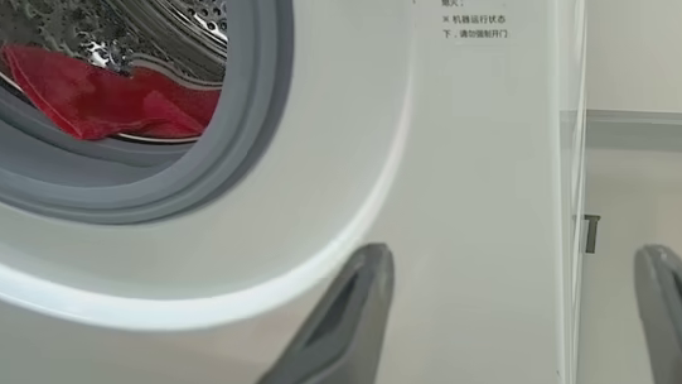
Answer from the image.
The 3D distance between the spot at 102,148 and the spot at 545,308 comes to 32.0 cm.
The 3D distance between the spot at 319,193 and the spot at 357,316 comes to 27.0 cm.
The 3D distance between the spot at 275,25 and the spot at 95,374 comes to 32.4 cm.
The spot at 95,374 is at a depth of 50.1 cm.
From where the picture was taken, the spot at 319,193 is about 35.9 cm away.
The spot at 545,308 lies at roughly 33.4 cm from the camera.
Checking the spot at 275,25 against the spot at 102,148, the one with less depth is the spot at 275,25.
